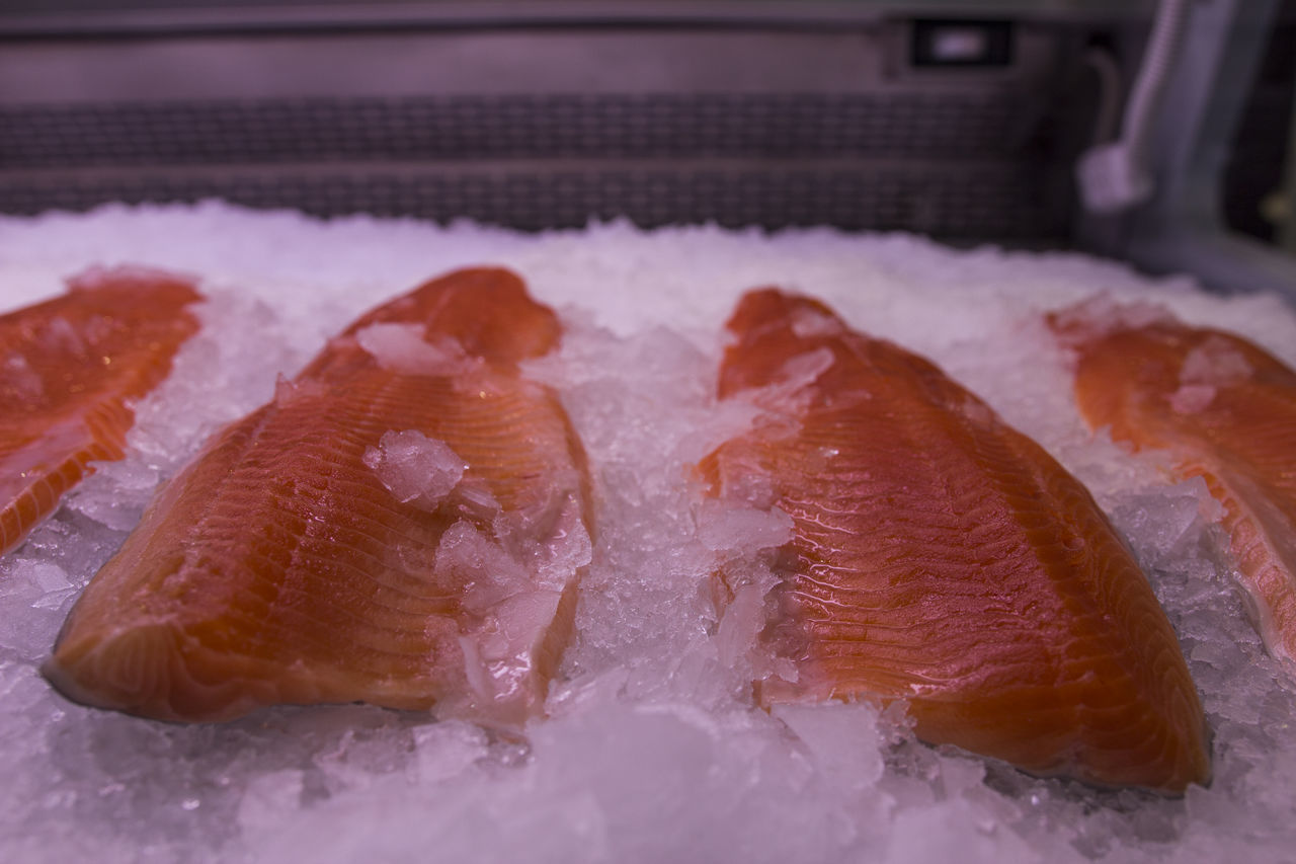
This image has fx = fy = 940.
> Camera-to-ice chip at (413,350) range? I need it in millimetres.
396 millimeters
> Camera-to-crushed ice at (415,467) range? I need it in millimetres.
323 millimeters
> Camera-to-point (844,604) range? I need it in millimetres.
300 millimeters
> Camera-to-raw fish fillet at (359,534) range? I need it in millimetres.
297 millimeters
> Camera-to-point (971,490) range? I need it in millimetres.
322 millimeters
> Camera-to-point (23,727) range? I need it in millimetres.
268 millimeters
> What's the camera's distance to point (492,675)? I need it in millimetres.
276 millimeters
